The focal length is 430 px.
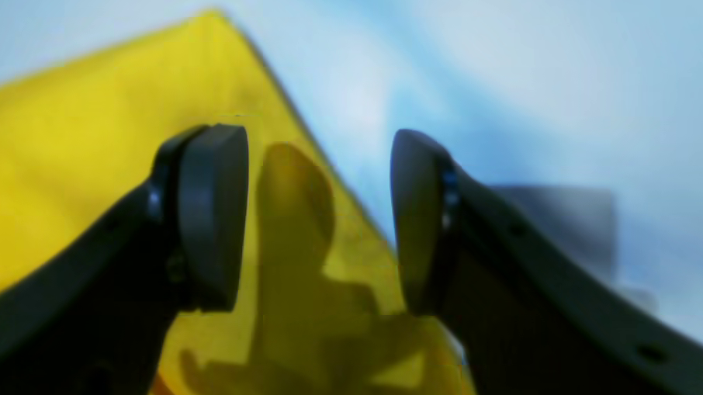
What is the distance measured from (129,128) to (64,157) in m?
0.032

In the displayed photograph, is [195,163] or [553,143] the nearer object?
[195,163]

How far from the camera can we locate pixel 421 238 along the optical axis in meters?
0.093

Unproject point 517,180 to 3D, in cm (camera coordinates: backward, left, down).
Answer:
(-13.1, -4.9, -0.5)

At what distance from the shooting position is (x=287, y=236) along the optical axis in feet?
0.473

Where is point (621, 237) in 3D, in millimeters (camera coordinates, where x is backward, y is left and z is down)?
(-128, -76, 11)

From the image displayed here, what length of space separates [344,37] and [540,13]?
0.057 metres

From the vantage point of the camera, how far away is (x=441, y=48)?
0.435 ft

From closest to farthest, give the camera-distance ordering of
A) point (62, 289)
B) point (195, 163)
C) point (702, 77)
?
point (62, 289) → point (195, 163) → point (702, 77)

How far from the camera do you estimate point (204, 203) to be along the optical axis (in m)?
0.082

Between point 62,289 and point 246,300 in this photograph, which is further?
point 246,300

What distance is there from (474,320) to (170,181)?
0.215 feet

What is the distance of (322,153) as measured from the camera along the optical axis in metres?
0.140

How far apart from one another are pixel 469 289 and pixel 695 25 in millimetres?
102

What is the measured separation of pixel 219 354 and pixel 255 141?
78mm

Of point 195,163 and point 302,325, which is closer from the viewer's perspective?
point 195,163

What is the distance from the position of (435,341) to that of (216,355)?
0.078 m

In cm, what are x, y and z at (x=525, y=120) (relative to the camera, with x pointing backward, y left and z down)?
(-13.0, -5.1, -2.3)

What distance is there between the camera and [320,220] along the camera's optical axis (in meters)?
0.142

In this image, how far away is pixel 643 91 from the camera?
0.410 feet

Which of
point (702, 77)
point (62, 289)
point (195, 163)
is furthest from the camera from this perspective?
point (702, 77)

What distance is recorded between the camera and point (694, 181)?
12.4 centimetres

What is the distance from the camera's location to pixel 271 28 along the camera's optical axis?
0.140 meters
